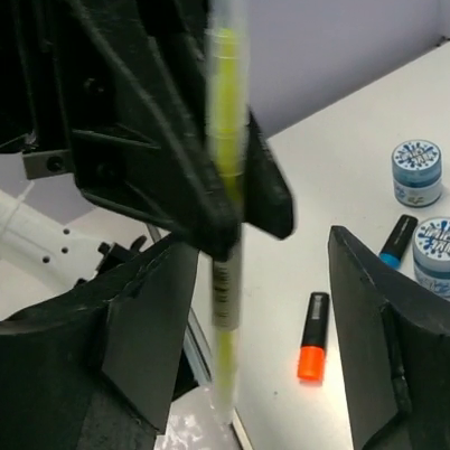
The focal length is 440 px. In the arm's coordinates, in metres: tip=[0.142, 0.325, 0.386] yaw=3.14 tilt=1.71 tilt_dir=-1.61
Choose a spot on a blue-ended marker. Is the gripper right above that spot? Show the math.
Blue-ended marker: at (396, 240)
Spot straight below the gripper: (261, 235)
Error right in the image ≈ 0.067 m
Error up in the image ≈ 0.270 m
Image right, in the arm's axes = (cos(yaw), sin(yaw)) = (cos(3.14), sin(3.14)) = (-1.000, 0.002)
Image up, in the arm's axes = (-sin(yaw), cos(yaw)) = (-0.002, -1.000)
Move = error right · image right + error up · image up = 0.067 · (-1.000, 0.002) + 0.270 · (-0.002, -1.000) = (-0.068, -0.270) m
New position = tip + move = (0.142, 0.325) + (-0.068, -0.270) = (0.074, 0.055) m
Length of the move = √((-0.068)² + (-0.270)²) = 0.278 m
Lined up (within 0.02 m)? 0.278 ≥ 0.02, so no
